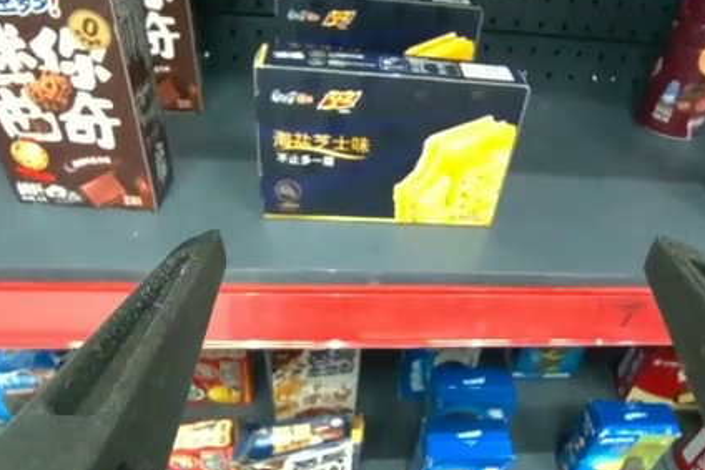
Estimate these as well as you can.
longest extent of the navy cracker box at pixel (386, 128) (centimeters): 16.0
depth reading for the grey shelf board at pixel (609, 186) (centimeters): 46.3
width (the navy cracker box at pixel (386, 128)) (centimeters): 10.6
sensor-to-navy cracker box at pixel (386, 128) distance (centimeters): 33.5
